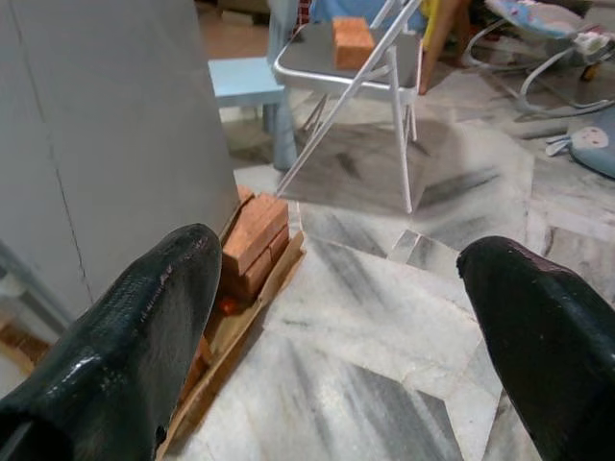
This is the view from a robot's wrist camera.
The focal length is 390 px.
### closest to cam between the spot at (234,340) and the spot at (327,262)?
The spot at (234,340), I think.

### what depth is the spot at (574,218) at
45.5 in, roughly.

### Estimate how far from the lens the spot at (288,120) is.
47.8 in or so.

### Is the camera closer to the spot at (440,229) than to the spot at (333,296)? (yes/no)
No

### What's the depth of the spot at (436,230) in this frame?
44.7 in or so.

